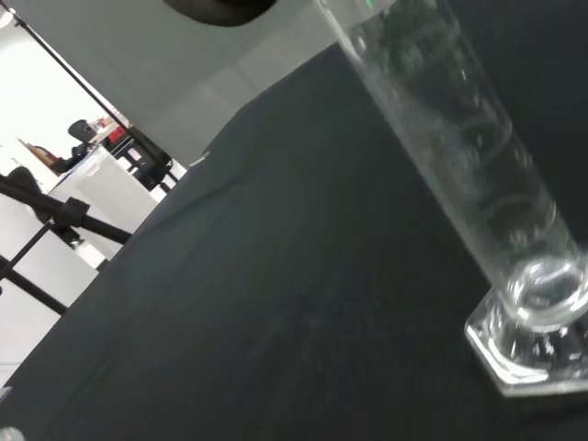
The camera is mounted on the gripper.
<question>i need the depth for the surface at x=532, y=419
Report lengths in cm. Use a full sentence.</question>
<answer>Relative to the camera, the surface at x=532, y=419 sits at a depth of 16.8 centimeters.</answer>
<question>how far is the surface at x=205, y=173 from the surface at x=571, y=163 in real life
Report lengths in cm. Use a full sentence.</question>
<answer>The direct distance between the surface at x=571, y=163 and the surface at x=205, y=173 works out to 58.1 centimeters.</answer>
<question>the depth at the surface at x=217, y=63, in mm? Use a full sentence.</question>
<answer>From the viewpoint of this photo, the surface at x=217, y=63 is 1947 millimeters away.</answer>
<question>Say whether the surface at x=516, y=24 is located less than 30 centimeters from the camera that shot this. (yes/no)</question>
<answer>no</answer>
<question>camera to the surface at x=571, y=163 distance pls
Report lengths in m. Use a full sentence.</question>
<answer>Relative to the camera, the surface at x=571, y=163 sits at a depth of 0.246 meters.</answer>
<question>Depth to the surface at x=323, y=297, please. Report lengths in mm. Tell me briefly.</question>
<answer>The surface at x=323, y=297 sits 302 millimeters from the camera.</answer>
